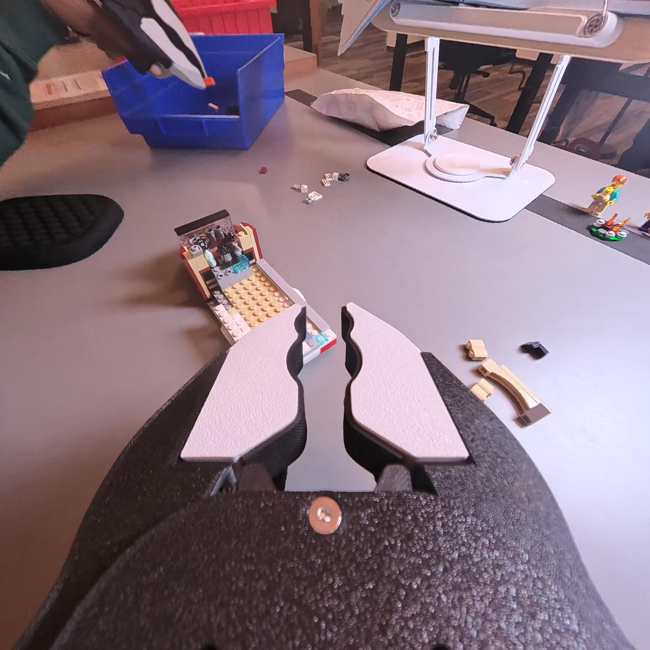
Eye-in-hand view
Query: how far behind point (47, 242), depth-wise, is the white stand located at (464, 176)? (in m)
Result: 0.078 meters
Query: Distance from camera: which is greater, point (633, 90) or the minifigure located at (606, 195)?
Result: point (633, 90)
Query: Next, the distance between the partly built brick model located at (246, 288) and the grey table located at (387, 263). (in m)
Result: 0.146 meters
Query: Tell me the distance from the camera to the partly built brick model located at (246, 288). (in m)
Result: 0.245 meters
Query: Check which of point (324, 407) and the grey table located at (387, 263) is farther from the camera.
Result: the grey table located at (387, 263)
